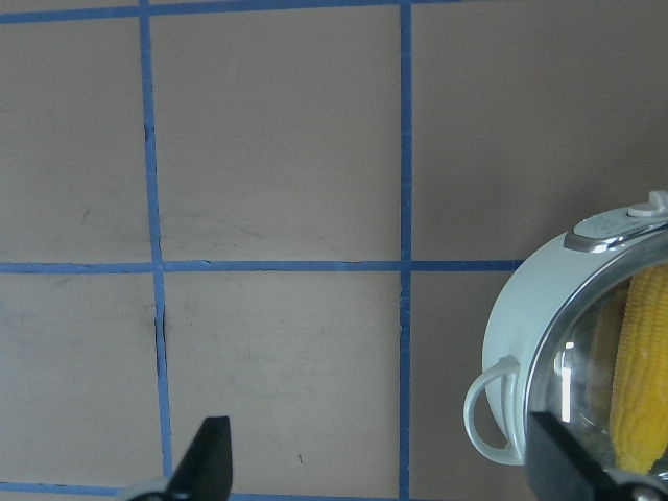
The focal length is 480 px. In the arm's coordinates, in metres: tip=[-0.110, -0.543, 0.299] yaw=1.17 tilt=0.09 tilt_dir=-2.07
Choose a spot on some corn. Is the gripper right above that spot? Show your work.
Corn: at (639, 407)
Spot straight below the gripper: (377, 282)
Gap right in the image ≈ 0.196 m
Gap up in the image ≈ -0.081 m
Image right, in the arm's axes = (cos(yaw), sin(yaw)) = (cos(1.17), sin(1.17)) = (0.390, 0.921)
Image up, in the arm's axes = (-sin(yaw), cos(yaw)) = (-0.921, 0.390)
Move = gap right × image right + gap up × image up = 0.196 × (0.390, 0.921) + (-0.081) × (-0.921, 0.390) = (0.151, 0.149) m
Goal = tip + move = (-0.110, -0.543) + (0.151, 0.149) = (0.041, -0.394) m
Length of the move = √(0.151² + 0.149²) = 0.212 m
Lined up (within 0.02 m)? 0.212 ≥ 0.02, so no
